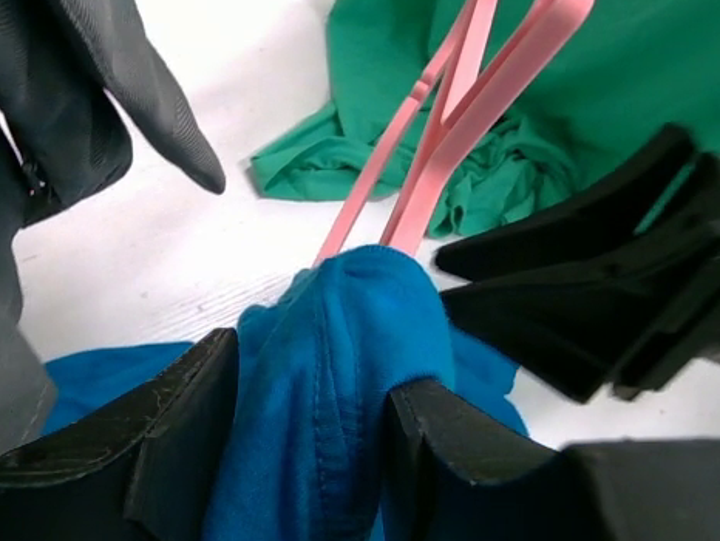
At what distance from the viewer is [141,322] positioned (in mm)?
416

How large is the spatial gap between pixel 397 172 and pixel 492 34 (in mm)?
147

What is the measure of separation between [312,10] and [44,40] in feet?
1.692

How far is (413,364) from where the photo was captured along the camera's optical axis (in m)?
0.111

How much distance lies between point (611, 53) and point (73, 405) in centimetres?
46.9

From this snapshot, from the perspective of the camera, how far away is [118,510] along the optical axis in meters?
0.066

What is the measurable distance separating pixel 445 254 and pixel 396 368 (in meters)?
0.188

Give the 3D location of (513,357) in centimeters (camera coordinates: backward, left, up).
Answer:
(-27.2, -6.8, -3.9)

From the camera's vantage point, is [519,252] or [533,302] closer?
[533,302]

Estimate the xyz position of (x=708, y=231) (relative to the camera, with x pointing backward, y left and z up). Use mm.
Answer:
(-208, -116, 13)

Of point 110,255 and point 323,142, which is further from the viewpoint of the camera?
point 323,142

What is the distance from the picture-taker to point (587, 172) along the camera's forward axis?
1.816 ft

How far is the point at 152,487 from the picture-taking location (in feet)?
0.255

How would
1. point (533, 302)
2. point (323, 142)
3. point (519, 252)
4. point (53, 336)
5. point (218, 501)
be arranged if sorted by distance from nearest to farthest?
point (218, 501), point (533, 302), point (519, 252), point (53, 336), point (323, 142)

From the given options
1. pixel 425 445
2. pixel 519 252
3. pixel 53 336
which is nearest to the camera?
pixel 425 445

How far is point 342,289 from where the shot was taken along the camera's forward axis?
12.4cm

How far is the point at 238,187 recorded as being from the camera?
0.484 meters

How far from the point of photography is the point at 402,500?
0.089 metres

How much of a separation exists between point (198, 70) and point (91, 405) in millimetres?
298

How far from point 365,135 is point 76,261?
0.844 ft

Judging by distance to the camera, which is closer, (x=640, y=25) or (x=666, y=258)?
(x=666, y=258)

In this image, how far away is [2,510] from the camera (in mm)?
44

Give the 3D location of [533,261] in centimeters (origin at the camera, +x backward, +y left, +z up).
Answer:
(-28.4, -8.0, 0.4)
